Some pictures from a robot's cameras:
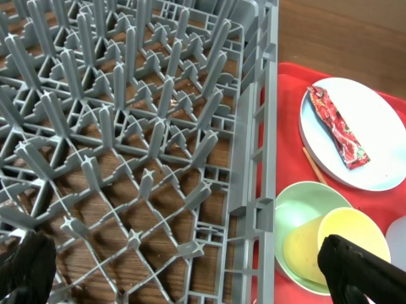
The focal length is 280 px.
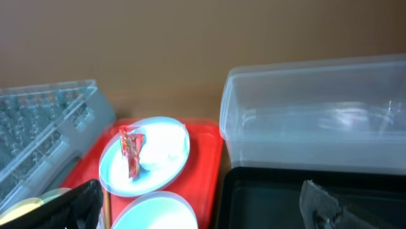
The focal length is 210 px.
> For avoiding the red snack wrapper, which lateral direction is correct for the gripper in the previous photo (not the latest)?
left
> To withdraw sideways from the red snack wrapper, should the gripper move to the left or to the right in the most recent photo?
right
